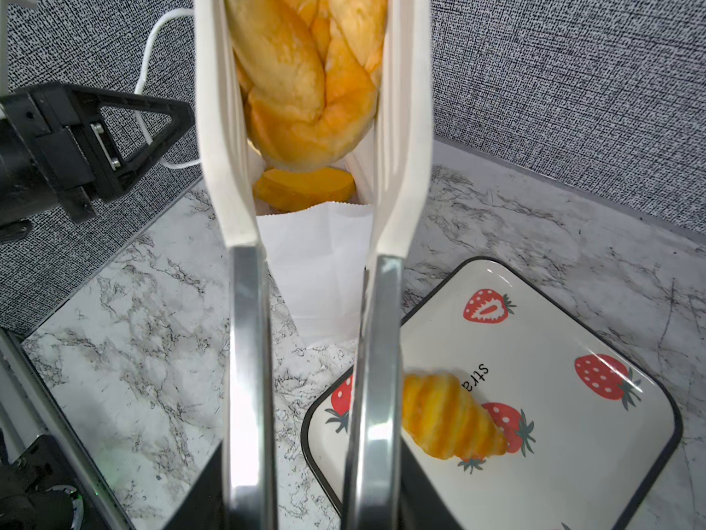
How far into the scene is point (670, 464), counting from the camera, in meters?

0.370m

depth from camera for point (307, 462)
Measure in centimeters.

34.7cm

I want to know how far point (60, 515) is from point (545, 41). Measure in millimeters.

811mm

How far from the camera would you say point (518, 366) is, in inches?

16.3in

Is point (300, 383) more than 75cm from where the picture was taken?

no

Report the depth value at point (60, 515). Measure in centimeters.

30.5cm

